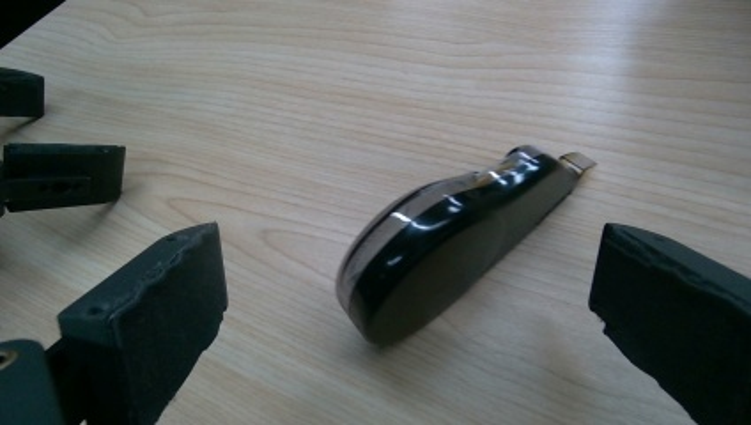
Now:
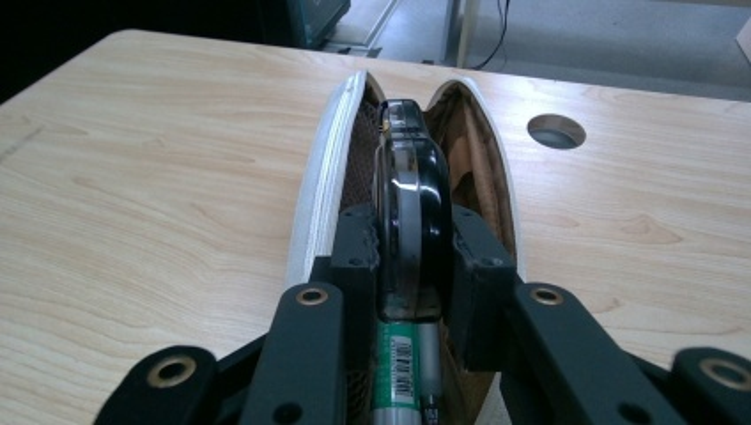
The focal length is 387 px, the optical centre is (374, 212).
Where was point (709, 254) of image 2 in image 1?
out of view
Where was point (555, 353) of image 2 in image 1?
on the gripper
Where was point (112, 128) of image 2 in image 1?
out of view
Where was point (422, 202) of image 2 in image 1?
moved
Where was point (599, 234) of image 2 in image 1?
out of view
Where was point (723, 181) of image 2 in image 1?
out of view
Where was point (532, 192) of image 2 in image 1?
out of view
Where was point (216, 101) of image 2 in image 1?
out of view
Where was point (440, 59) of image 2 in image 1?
out of view
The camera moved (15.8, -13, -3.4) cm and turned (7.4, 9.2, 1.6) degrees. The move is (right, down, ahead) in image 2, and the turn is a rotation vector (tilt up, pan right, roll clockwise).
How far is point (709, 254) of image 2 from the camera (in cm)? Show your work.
In image 1: out of view, so can't triangulate
Depth by eye: about 25.6 cm
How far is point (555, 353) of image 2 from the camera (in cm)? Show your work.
In image 1: it moves with the camera, so can't triangulate
Depth by eye: about 5.7 cm
